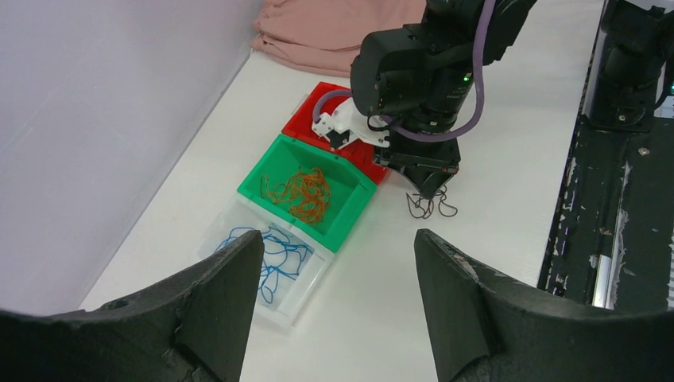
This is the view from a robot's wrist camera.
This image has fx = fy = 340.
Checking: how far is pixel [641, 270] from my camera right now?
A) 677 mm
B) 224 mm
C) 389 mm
C
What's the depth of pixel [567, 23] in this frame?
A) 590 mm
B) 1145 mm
A
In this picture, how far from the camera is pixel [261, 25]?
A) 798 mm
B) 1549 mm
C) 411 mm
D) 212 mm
A
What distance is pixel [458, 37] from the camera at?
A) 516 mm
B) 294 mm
B
